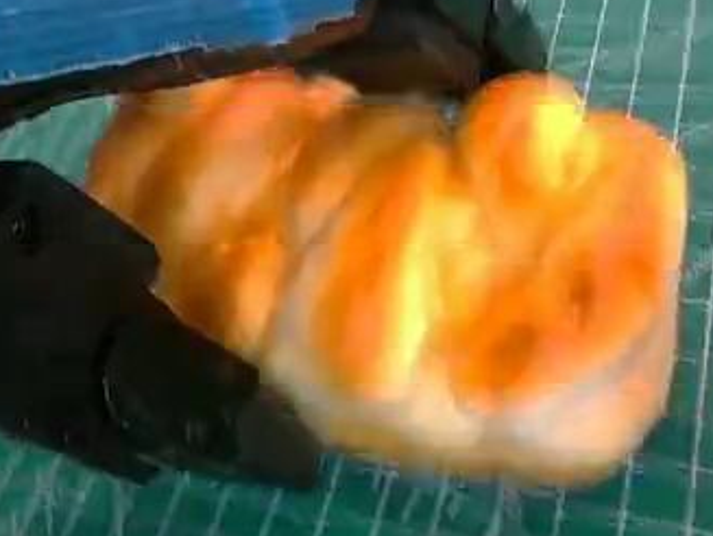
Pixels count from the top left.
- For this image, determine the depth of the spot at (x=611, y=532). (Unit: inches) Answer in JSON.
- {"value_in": 5.4}
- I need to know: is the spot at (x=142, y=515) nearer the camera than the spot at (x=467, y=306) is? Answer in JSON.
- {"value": false}
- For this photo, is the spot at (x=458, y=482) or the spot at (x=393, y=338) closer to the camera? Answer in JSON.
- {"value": "spot at (x=393, y=338)"}
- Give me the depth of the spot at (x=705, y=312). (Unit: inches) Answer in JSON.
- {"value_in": 5.9}
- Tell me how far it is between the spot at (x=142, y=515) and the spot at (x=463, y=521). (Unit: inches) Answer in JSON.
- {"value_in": 2.4}
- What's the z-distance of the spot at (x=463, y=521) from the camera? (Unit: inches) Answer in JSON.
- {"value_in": 5.7}
